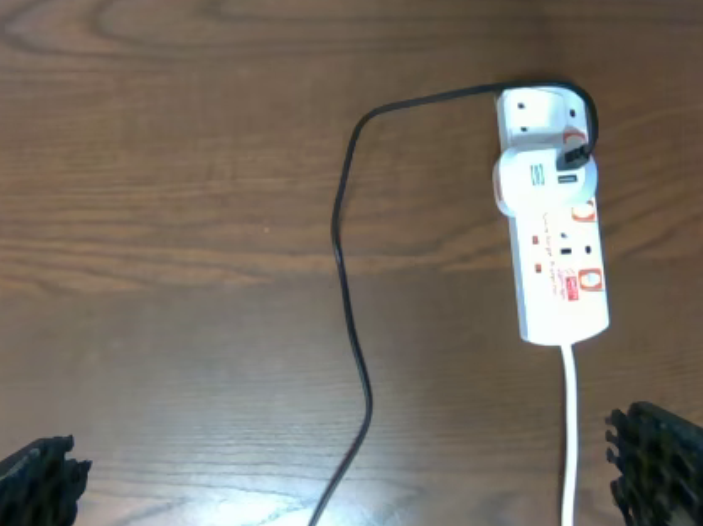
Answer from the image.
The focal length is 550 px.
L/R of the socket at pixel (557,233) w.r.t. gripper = right
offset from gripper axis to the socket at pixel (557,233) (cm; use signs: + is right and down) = 17.9, 8.3
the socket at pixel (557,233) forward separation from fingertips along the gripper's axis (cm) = 32.6
